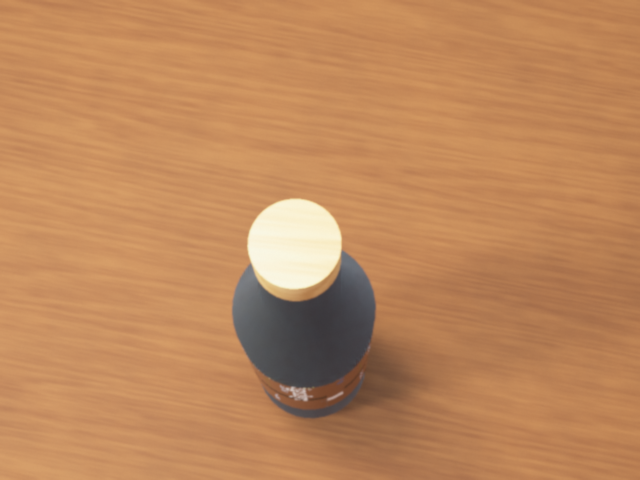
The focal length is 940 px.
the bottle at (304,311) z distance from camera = 331 millimeters
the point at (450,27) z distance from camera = 584 millimeters
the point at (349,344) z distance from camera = 375 millimeters
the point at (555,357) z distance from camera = 523 millimeters
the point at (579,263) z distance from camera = 538 millimeters
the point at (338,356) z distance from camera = 375 millimeters
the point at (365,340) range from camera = 385 millimeters
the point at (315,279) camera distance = 299 millimeters
